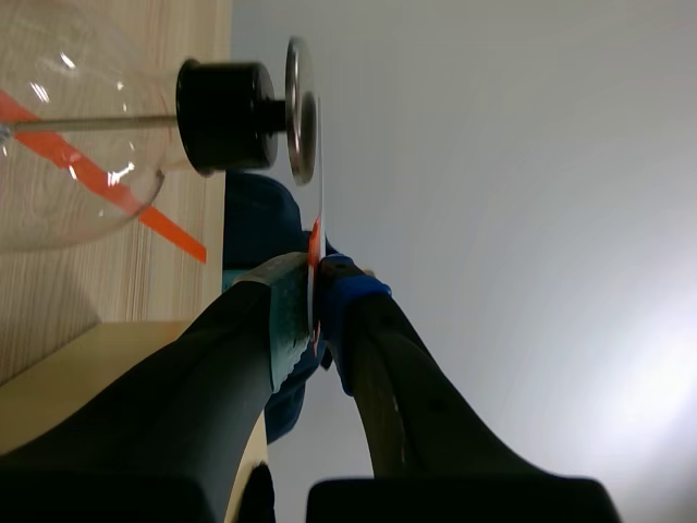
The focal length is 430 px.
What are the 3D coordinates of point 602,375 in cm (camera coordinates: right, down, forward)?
(82.5, 38.8, 140.5)

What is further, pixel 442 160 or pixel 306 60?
pixel 442 160

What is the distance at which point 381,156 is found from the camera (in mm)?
1020

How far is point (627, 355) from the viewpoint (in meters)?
1.360

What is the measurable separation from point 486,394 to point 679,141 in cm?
93.1

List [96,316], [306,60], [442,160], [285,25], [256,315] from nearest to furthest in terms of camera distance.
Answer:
[256,315], [306,60], [96,316], [285,25], [442,160]

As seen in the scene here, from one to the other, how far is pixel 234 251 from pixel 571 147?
0.842 m

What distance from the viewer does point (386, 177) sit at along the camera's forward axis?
3.430 ft

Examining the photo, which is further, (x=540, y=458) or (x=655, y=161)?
(x=540, y=458)

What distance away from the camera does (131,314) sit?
338mm

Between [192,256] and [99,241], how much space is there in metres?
0.173

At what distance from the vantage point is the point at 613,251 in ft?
3.804

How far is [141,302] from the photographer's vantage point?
355 millimetres

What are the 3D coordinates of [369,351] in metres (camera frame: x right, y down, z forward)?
(0.003, 0.019, 0.086)

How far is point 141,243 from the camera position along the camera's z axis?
35.7 centimetres

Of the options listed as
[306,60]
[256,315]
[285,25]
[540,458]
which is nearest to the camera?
[256,315]

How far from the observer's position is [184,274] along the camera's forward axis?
1.475ft

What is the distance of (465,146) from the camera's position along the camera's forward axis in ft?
3.328

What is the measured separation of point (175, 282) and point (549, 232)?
3.262 feet

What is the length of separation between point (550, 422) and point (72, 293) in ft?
5.413

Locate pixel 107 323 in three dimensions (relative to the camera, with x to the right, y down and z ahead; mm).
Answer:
(-165, 43, 282)

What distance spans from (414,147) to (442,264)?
33.7 centimetres

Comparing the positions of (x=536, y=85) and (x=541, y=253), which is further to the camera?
(x=541, y=253)
